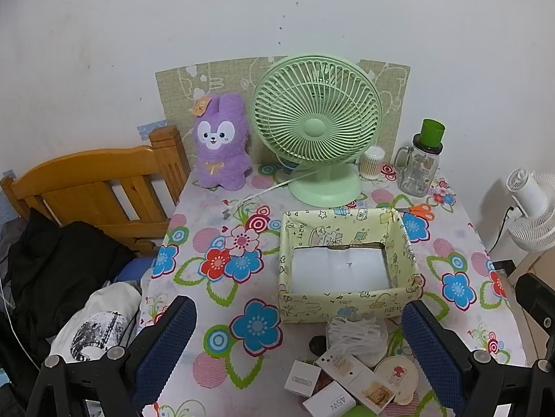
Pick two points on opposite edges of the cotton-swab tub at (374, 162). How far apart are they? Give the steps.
Real size ~ 9.1 cm
Edge pixels: (364, 179), (376, 145)
Apparent size = sqrt((376 - 364)**2 + (179 - 145)**2) = 36 px
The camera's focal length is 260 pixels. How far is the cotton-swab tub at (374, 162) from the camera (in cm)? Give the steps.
Depth = focal length * real size / apparent size = 260 * 9.1 / 36 = 65.7 cm
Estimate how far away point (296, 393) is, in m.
0.307
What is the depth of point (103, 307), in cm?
52.6
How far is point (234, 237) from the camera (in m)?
0.514
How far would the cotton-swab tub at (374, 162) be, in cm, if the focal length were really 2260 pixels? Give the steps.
Depth = focal length * real size / apparent size = 2260 * 9.1 / 36 = 571.3 cm
